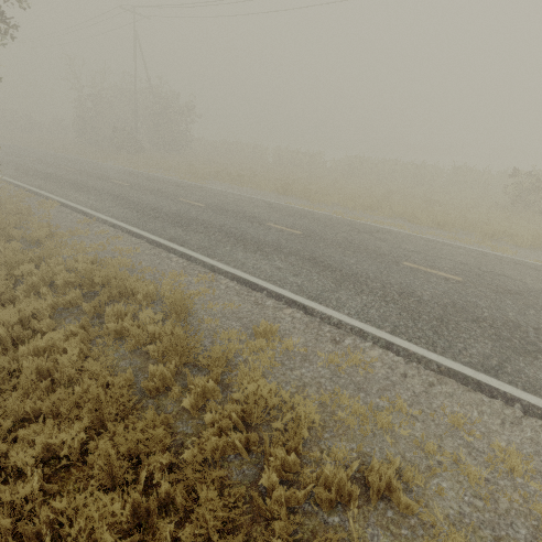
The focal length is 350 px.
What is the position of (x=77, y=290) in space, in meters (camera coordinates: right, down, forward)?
(-3.93, 0.38, 7.21)

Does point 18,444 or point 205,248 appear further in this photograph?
point 205,248

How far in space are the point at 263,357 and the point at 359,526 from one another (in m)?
2.68

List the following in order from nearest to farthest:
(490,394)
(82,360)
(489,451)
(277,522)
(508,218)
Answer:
(277,522), (489,451), (490,394), (82,360), (508,218)

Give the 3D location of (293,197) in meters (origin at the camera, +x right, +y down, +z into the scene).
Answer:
(1.20, -3.93, 18.65)

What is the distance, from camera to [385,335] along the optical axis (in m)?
6.52

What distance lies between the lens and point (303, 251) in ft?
33.2

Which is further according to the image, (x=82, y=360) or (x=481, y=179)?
(x=481, y=179)

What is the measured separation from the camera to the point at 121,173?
21247 millimetres

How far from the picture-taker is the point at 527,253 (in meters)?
12.0

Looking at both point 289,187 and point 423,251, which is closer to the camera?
point 423,251

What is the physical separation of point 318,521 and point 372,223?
12.4 meters

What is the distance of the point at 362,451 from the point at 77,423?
3401 millimetres

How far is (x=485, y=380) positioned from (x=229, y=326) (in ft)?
14.3

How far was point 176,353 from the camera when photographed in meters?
5.61

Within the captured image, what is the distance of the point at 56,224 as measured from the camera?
11.8m

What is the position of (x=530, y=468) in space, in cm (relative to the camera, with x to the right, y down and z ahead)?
(312, 237, 429)

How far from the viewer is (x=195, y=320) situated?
22.8ft

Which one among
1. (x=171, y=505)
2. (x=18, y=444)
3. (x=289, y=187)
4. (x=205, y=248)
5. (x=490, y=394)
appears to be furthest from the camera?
(x=289, y=187)

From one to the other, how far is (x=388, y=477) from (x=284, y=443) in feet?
4.18
